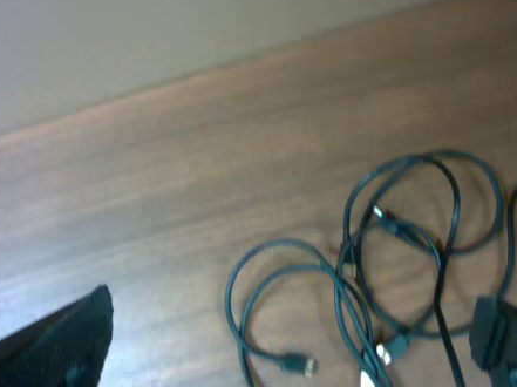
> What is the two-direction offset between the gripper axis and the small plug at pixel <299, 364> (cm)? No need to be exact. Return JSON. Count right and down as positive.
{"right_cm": 0, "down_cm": 21}
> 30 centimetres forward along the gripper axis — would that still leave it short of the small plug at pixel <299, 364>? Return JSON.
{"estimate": false}
